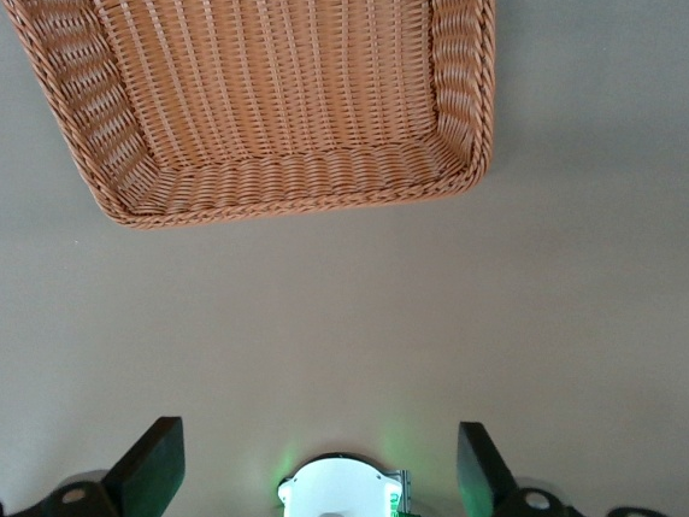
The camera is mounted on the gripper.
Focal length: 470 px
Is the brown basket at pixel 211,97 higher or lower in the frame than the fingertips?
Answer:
Higher
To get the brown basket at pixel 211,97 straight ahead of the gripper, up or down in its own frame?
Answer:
Up
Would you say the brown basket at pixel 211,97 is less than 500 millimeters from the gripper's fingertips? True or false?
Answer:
True
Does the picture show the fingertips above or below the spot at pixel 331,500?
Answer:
Above
